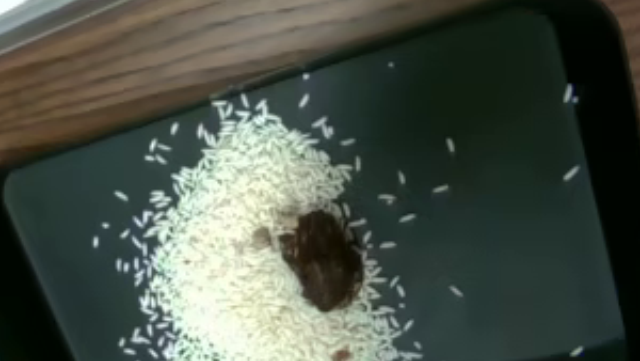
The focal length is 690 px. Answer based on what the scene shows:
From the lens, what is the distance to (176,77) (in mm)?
289

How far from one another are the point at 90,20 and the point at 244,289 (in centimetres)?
13.5

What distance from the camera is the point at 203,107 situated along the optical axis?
0.289 meters

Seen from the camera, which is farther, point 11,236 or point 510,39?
point 11,236

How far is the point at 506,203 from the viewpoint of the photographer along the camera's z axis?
0.293m

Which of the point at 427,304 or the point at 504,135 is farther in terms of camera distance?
the point at 427,304

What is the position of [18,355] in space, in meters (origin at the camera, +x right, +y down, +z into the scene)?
(-0.140, 0.082, 0.304)

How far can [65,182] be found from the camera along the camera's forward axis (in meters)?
0.304

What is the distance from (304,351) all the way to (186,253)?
0.070m

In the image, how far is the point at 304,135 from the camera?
0.290 metres

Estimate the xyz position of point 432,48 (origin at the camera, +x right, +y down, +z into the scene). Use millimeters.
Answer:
(42, -51, 276)

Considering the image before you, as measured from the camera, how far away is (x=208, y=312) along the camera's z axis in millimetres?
317

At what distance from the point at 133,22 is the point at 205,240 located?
0.099 meters

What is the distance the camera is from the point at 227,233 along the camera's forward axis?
0.303 metres

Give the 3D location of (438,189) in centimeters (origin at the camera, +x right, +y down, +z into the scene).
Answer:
(4.7, 0.4, 29.2)

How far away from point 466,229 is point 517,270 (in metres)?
0.028

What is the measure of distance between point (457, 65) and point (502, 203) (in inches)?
2.35

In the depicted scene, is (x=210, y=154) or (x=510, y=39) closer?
(x=510, y=39)

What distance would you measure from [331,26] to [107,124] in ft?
0.347

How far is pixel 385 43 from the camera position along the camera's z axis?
0.905 feet

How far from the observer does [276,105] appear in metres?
0.287
